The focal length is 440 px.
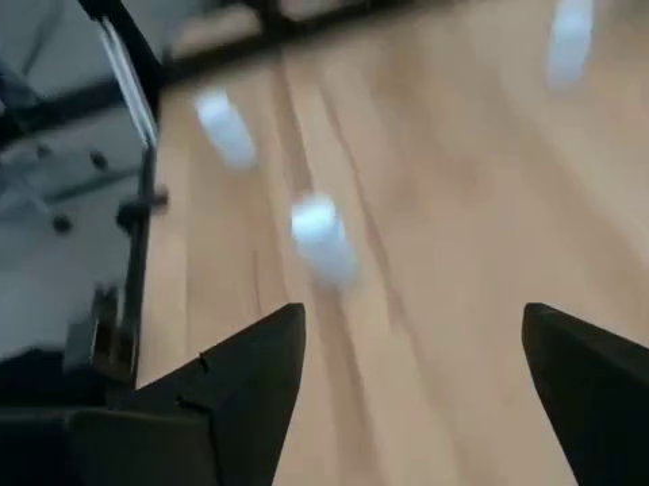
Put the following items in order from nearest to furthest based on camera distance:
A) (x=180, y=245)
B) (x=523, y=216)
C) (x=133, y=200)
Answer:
1. (x=523, y=216)
2. (x=180, y=245)
3. (x=133, y=200)

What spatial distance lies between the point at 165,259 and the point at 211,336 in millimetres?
115

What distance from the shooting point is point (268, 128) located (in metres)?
0.542

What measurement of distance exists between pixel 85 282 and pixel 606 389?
6.028 feet

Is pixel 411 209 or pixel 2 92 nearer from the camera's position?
pixel 411 209

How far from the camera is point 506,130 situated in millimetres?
431

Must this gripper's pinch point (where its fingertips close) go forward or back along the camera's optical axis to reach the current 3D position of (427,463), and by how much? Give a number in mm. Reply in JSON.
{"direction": "forward", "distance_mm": 166}

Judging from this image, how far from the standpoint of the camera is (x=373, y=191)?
0.432 metres

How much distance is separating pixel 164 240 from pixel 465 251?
305mm

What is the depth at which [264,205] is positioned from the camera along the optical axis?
462mm

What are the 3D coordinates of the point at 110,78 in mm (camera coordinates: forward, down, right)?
(680, -243, -314)

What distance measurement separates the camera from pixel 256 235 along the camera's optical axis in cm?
43.9

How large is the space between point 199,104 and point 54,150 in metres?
1.926

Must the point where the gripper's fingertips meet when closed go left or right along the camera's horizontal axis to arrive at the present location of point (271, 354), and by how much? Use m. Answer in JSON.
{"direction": "left", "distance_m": 0.031}

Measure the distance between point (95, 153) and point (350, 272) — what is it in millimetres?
2093

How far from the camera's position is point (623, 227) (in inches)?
12.97

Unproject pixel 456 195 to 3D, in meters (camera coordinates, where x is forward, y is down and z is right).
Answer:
(0.399, -0.045, 0.123)

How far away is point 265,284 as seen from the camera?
1.312 feet

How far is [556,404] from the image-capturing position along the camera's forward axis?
0.085 metres

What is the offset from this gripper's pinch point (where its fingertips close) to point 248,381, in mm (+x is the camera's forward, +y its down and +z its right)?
(-37, 3, -34)

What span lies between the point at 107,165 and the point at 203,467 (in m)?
2.276

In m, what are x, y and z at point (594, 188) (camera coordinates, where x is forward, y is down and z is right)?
(0.360, -0.048, 0.236)

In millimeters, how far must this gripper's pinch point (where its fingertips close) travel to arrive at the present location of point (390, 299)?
250

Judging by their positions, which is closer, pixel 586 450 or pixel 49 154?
pixel 586 450

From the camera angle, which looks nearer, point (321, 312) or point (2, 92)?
point (321, 312)

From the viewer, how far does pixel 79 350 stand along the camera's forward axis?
348 mm

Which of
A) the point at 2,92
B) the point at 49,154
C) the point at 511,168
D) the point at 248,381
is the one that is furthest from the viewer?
the point at 49,154
